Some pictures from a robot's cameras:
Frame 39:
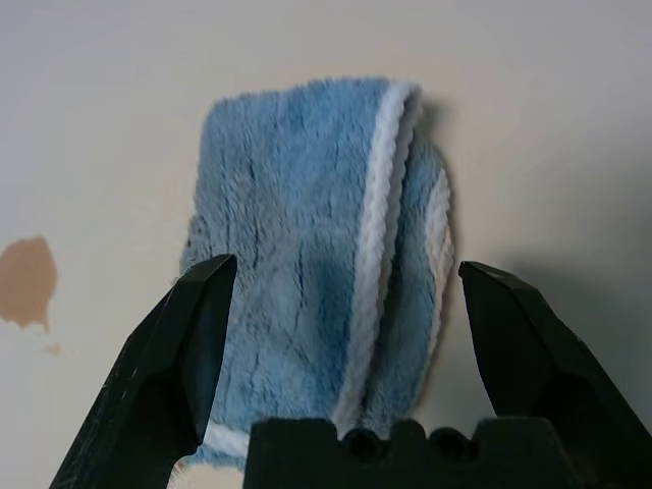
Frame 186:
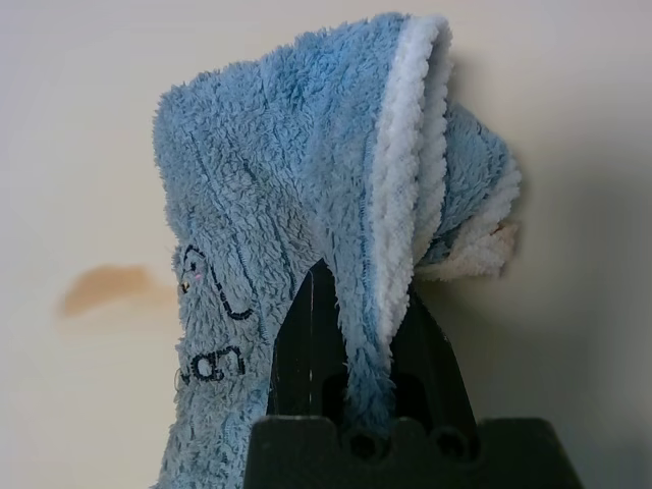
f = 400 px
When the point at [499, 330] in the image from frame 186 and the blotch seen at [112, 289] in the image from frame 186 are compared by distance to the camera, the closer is the point at [499, 330] in the image from frame 186.
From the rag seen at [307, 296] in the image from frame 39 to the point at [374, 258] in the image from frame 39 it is 3 cm.
